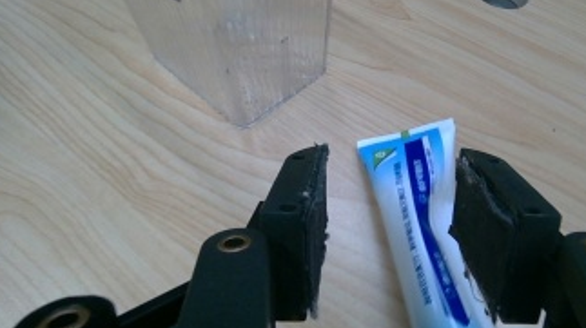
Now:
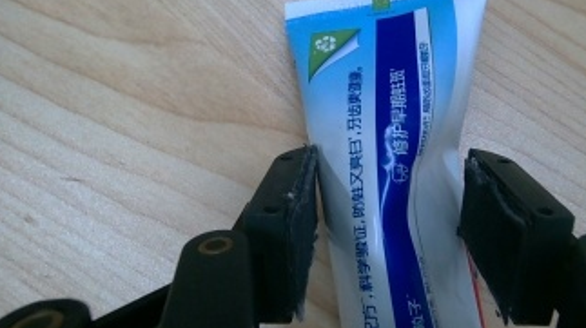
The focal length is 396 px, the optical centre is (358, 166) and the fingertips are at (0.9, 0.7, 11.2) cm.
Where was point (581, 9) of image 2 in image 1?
[509, 139]
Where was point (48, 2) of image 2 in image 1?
[239, 145]
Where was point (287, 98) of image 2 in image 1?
[358, 184]
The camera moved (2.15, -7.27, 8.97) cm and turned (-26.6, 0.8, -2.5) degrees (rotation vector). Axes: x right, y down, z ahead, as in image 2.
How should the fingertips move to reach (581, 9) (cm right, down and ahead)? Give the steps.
Match in image 1: (509, 139)
Lens distortion: small
With the camera's turn undone = (509, 139) rotated by (26.6, -0.8, 2.5) degrees = (531, -58)
Disparity in y = -58 - 9 = -67 px
Pixels from centre = -58 - 166 = -224 px
Depth = (focal length · move down - pixels from centre · move ahead) / disparity = (396 · (-7.27) - (-224) · 8.97) / (-67) = (-2878.92 - (-2009.28)) / (-67) = -869.64 / (-67) = 13.0 cm
Right of the camera = (x - centre x) · depth / focal length = (581 - 358) · 13.0 / 396 = 7.3 cm
Down from the camera = (y - centre y) · depth / focal length = (9 - 166) · 13.0 / 396 = -5.2 cm
Offset = (right, down, depth) - fingertips = (7.3, -5.2, 13.0) - (0.9, 0.7, 11.2) = (6.4, -5.9, 1.8) cm
Between the fingers? no
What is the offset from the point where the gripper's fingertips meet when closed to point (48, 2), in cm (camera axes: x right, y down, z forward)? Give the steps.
Match in image 1: (239, 145)
Lens distortion: small
With the camera's turn undone = (239, 145) rotated by (26.6, -0.8, 2.5) degrees = (220, -67)
Disparity in x = 220 - 48 = 172 px
Pixels from centre = 220 - 358 = -138 px
Depth = (focal length · move right - pixels from centre · move ahead) / disparity = (396 · 2.15 - (-138) · 8.97) / 172 = (851.4 - (-1237.86)) / 172 = 2089.26 / 172 = 12.1 cm
Right of the camera ≈ -9.6 cm
Down from the camera ≈ -5.1 cm
Offset = (right, down, depth) - fingertips = (-9.6, -5.1, 12.1) - (0.9, 0.7, 11.2) = (-10.5, -5.8, 0.9) cm
Between the fingers? no
